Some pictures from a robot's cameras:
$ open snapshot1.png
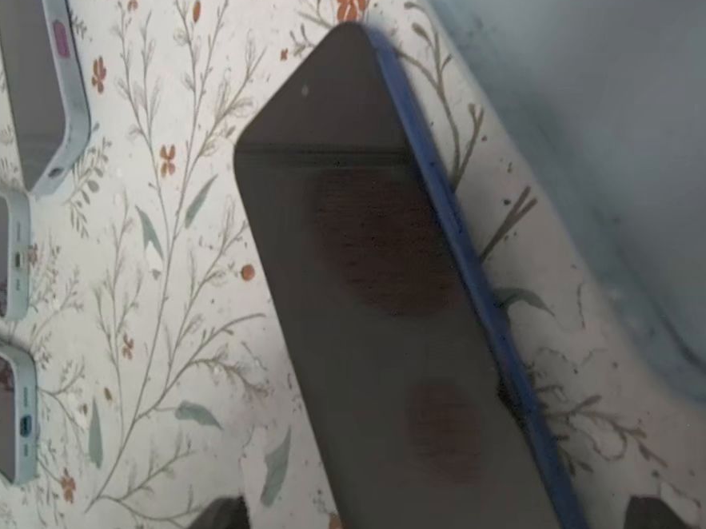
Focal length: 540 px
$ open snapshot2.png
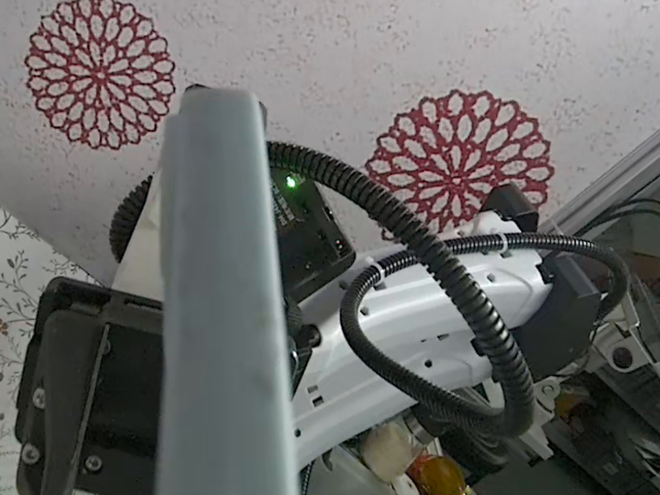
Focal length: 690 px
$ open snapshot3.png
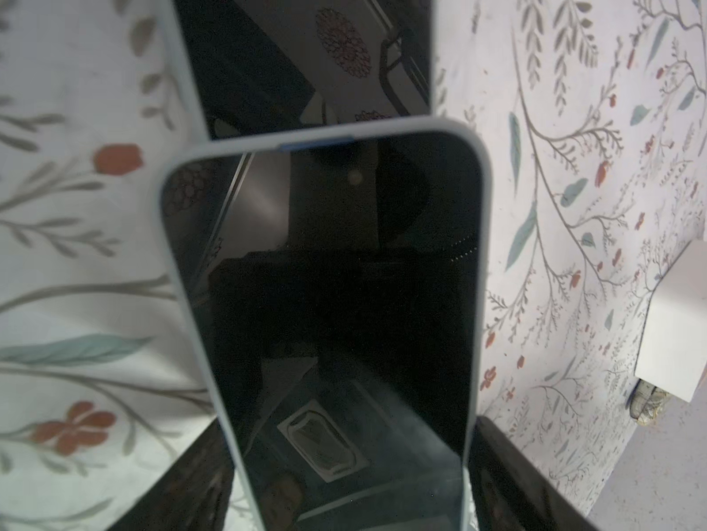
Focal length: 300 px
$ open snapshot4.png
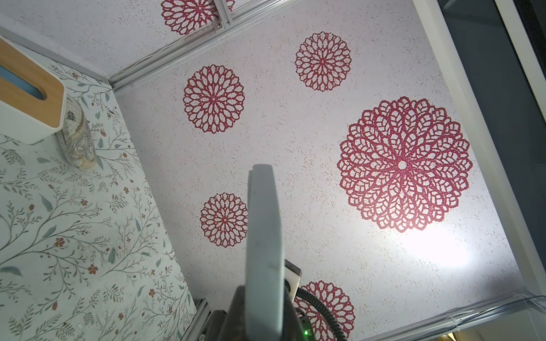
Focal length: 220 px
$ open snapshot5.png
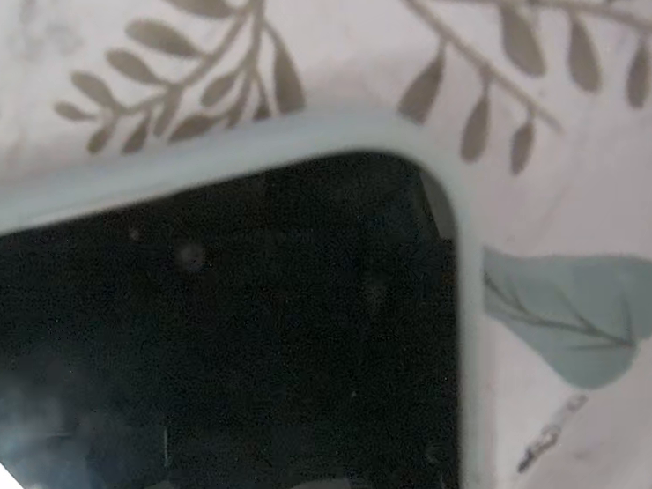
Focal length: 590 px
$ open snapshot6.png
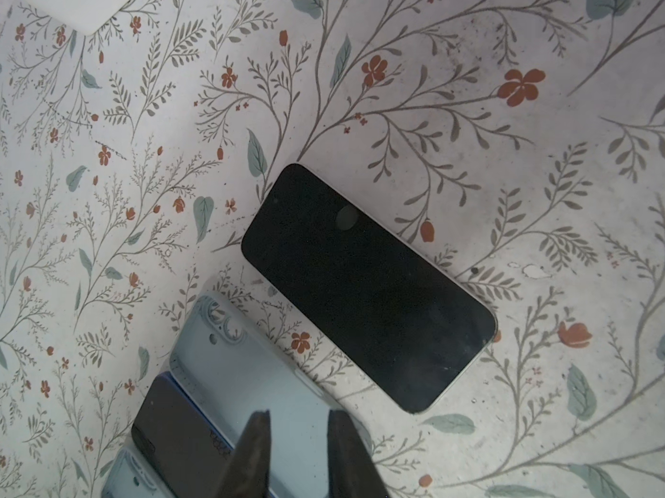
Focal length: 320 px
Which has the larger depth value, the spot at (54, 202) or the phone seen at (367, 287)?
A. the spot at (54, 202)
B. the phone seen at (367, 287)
A.
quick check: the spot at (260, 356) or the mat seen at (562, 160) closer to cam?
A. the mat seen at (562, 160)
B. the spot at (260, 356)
A.
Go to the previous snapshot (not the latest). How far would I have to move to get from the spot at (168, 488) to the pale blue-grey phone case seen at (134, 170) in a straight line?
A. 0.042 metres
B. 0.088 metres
A.
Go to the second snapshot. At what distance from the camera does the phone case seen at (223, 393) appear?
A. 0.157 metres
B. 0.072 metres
B.
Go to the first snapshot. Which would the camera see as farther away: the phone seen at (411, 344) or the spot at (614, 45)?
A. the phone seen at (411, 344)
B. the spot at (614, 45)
A.
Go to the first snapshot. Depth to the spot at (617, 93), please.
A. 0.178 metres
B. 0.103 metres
B.
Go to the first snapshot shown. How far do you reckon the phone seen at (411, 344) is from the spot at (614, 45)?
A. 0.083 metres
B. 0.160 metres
A.
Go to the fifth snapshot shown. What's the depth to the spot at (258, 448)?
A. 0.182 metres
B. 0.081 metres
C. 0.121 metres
B.
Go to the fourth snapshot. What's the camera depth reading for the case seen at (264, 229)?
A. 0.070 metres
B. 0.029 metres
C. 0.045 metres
A.
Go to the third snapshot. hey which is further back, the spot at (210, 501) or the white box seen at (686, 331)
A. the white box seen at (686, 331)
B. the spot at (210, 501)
A.
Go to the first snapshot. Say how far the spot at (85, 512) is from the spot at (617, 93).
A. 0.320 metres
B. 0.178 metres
A.
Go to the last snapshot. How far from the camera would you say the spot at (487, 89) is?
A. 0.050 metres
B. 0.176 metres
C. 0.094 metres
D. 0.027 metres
B.
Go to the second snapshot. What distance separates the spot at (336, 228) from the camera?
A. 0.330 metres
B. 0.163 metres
A.
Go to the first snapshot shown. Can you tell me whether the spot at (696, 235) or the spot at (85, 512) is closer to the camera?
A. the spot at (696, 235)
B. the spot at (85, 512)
A.
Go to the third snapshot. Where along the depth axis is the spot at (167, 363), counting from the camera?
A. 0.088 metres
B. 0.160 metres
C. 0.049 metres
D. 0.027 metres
A.
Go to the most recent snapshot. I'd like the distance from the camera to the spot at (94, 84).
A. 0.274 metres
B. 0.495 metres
A.
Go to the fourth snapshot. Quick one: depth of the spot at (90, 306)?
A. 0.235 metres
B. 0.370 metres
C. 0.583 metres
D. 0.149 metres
B.
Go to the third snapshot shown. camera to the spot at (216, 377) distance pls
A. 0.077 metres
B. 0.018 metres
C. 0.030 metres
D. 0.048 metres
A.
